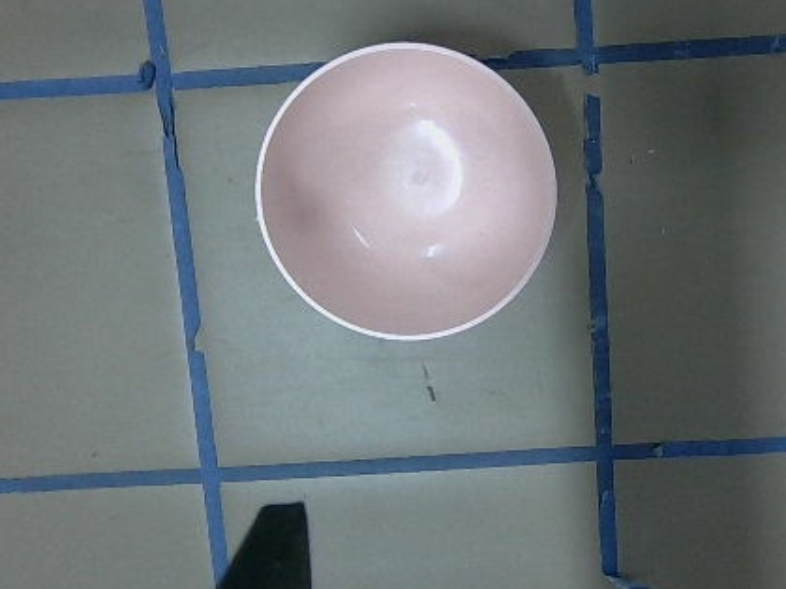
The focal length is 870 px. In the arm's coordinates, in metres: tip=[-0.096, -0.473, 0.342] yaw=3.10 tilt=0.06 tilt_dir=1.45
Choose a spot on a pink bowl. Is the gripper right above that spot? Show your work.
Pink bowl: pixel (406, 190)
Going straight down, the gripper lands at: (526, 229)
Error right in the picture ≈ -0.067 m
Error up in the picture ≈ 0.016 m
Picture right, in the arm's axes = (cos(yaw), sin(yaw)) = (cos(3.10), sin(3.10)) = (-0.999, 0.042)
Picture up, in the arm's axes = (-sin(yaw), cos(yaw)) = (-0.042, -0.999)
Move = error right × picture right + error up × picture up = -0.067 × (-0.999, 0.042) + 0.016 × (-0.042, -0.999) = (0.066, -0.019) m
Goal = tip + move = (-0.096, -0.473) + (0.066, -0.019) = (-0.030, -0.492) m
Distance to move = √(0.066² + (-0.019)²) = 0.069 m
Lined up (within 0.02 m)? 0.069 ≥ 0.02, so no
